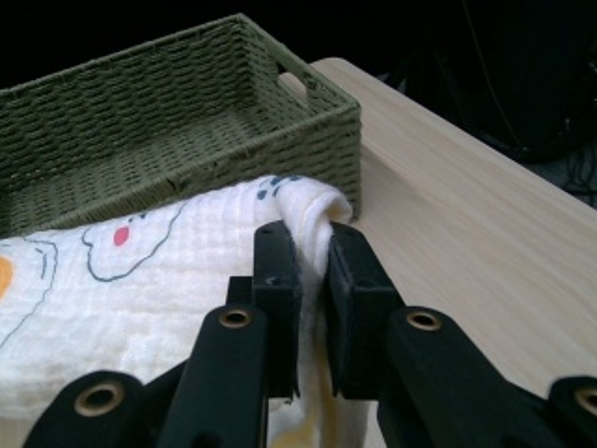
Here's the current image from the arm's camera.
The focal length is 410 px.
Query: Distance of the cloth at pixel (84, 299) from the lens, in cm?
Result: 16.1 cm
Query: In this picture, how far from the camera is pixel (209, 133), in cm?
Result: 51.2 cm
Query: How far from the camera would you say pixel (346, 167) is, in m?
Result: 0.345 m
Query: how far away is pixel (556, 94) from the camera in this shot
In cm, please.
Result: 119.3 cm
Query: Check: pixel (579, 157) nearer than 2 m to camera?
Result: Yes
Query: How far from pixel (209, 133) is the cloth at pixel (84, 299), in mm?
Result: 382 mm
